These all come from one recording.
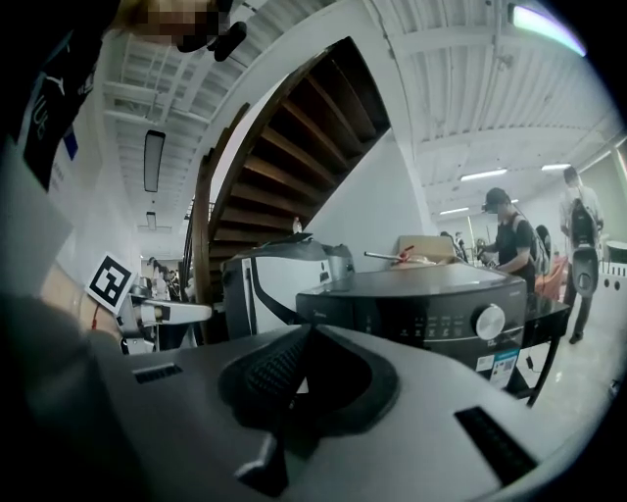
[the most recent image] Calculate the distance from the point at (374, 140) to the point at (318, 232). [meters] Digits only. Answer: 1.52
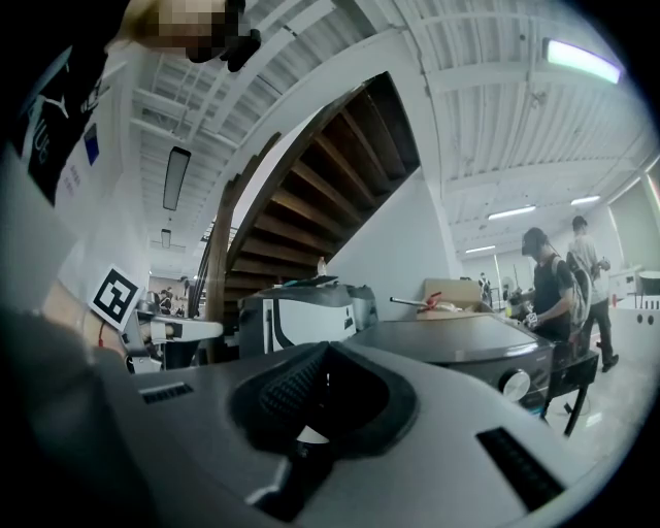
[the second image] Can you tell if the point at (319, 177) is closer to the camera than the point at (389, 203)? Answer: Yes.
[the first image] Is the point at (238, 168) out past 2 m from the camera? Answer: No.
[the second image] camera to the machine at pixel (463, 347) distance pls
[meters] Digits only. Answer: 0.30
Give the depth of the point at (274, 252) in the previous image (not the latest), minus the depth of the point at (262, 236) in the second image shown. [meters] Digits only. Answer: -0.78
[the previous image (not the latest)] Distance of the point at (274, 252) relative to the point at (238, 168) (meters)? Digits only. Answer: 0.86
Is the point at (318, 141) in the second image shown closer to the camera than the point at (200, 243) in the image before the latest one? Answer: Yes.
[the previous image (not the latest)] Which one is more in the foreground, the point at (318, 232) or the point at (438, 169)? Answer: point at (318, 232)
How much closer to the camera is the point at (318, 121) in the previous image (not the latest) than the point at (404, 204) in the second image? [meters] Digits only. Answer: 0.70
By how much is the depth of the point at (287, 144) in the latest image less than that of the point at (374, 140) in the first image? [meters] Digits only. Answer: 0.50
